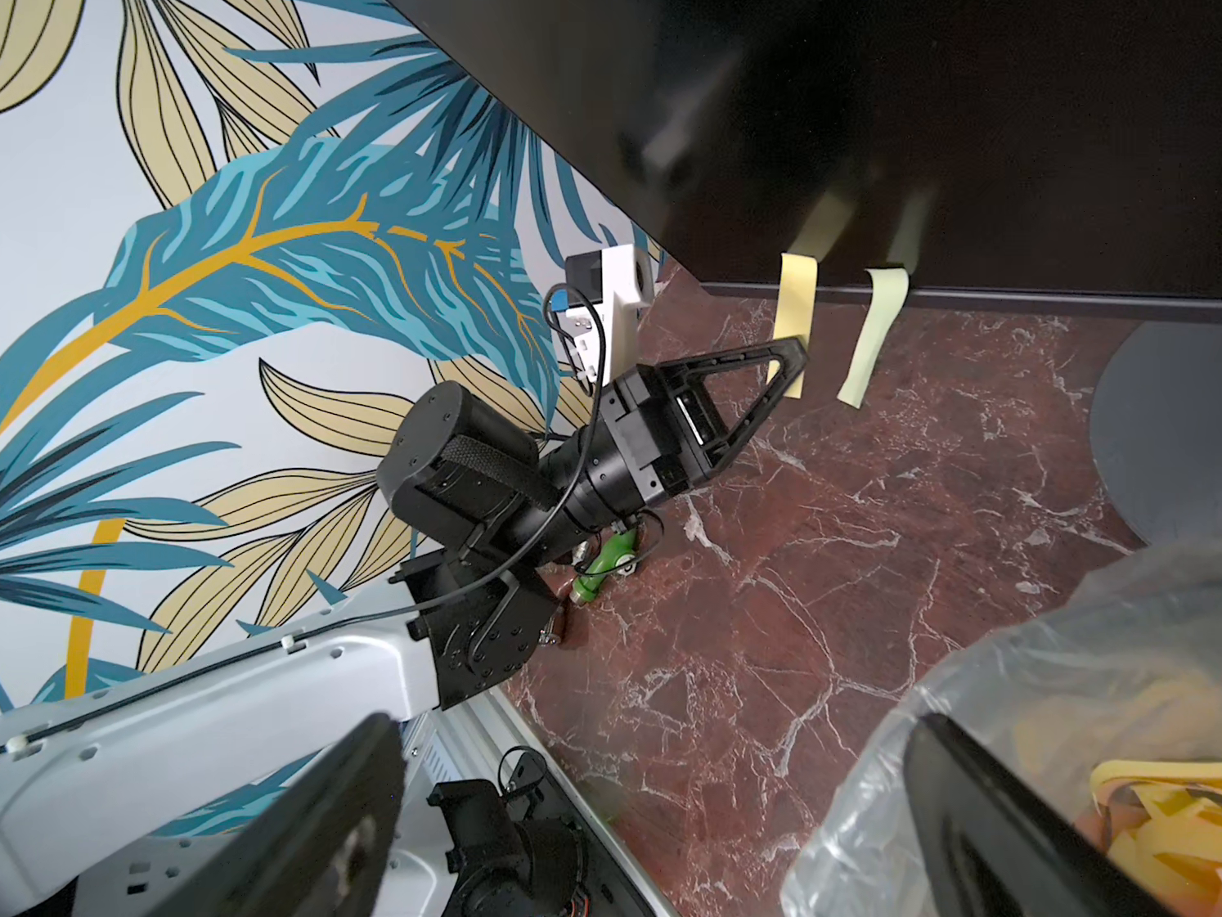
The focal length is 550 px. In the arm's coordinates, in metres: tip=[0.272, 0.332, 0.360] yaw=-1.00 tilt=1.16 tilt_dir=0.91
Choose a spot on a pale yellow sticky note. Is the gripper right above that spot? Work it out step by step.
Pale yellow sticky note: at (798, 268)
Spot straight below the gripper: (834, 766)
Offset right in the image ≈ -0.001 m
Offset up in the image ≈ 0.225 m
Image right, in the arm's axes = (cos(yaw), sin(yaw)) = (cos(-1.00), sin(-1.00)) = (0.540, -0.841)
Image up, in the arm's axes = (-sin(yaw), cos(yaw)) = (0.841, 0.540)
Move = offset right × image right + offset up × image up = -0.001 × (0.540, -0.841) + 0.225 × (0.841, 0.540) = (0.189, 0.122) m
New position = tip + move = (0.272, 0.332) + (0.189, 0.122) = (0.461, 0.454) m
Length of the move = √(0.189² + 0.122²) = 0.225 m
Lined up (within 0.02 m)? 0.225 ≥ 0.02, so no
